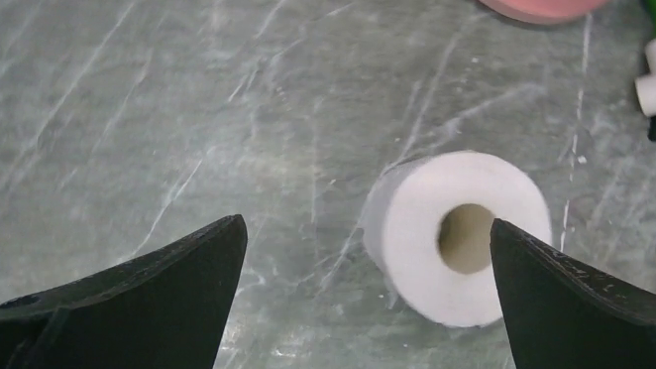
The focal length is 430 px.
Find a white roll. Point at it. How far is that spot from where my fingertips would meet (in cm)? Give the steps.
Where the fingertips would meet: at (366, 227), depth ≈ 14.9 cm
White roll: at (436, 201), depth ≈ 24.6 cm
Forward = object depth - fingertip depth = 24.6 - 14.9 = 9.7 cm
Right of the fingertips ≈ 3.6 cm
Down from the fingertips ≈ -0.3 cm
Total distance = sqrt(forward^2 + right^2 + down^2) = sqrt(9.7^2 + 3.6^2 + (-0.3)^2) = 10.4 cm
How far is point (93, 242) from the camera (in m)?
0.31
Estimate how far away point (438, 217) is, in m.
0.25
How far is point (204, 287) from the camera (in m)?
0.12
